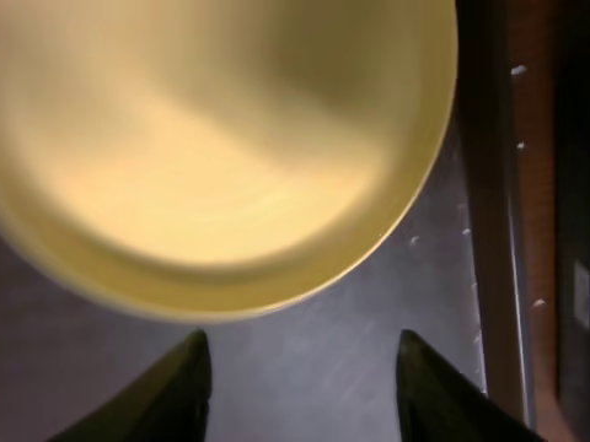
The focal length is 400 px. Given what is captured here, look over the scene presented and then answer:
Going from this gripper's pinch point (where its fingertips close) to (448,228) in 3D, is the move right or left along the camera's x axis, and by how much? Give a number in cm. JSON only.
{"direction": "right", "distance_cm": 6.3}

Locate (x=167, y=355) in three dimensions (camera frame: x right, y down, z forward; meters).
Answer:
(-0.061, 0.064, 0.190)

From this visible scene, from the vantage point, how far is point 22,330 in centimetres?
19.4

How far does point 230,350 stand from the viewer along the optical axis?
0.187 metres

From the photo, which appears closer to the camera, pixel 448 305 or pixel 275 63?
pixel 275 63

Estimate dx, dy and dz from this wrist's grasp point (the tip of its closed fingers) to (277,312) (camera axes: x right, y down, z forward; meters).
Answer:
(-0.009, 0.007, 0.085)

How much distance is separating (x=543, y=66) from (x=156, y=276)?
176 millimetres

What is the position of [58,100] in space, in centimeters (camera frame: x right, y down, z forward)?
(-9.4, -4.8, 15.8)

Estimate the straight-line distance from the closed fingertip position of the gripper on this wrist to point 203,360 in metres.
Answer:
0.022

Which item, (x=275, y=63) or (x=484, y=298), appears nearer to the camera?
(x=275, y=63)

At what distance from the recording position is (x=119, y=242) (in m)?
0.174

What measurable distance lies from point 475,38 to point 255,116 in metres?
0.087

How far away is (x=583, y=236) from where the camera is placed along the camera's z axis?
0.160 metres

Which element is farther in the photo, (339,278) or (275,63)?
(339,278)

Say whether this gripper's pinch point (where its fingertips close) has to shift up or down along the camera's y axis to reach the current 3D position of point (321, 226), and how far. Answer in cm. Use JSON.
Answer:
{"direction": "up", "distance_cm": 3.2}

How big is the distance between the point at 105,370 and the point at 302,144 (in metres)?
0.147

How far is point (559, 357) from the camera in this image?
0.175 m

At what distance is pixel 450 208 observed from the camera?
16.2cm

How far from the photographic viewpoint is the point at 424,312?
0.572 feet

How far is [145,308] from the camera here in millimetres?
172

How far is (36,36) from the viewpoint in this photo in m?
0.152

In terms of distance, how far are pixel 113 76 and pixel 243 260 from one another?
90mm

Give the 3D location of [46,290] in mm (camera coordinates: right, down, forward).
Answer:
(-117, 33, 187)

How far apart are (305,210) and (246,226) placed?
0.084 feet

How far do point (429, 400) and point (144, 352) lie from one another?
0.157 m
